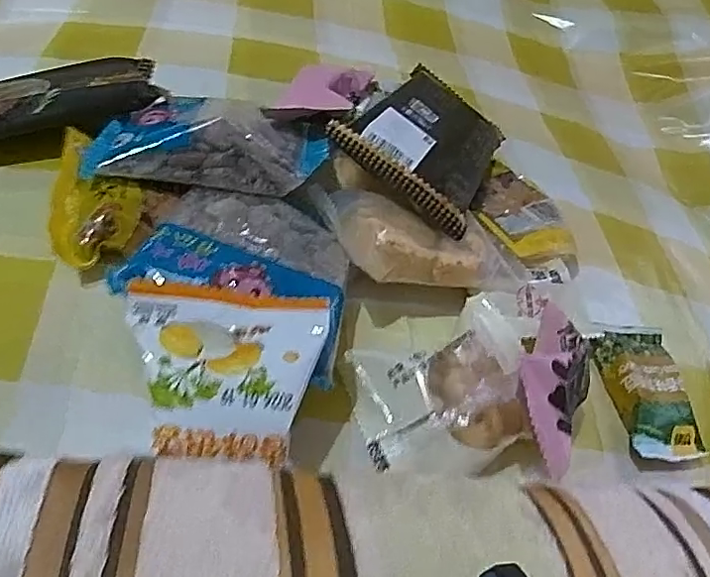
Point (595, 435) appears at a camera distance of 0.238 m.
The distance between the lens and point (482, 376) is 0.206 m.
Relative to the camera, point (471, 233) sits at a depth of 0.249 m.
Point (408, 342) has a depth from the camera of 0.240 m.
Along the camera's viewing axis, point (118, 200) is 0.218 m out.
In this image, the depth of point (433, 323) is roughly 0.249 m.
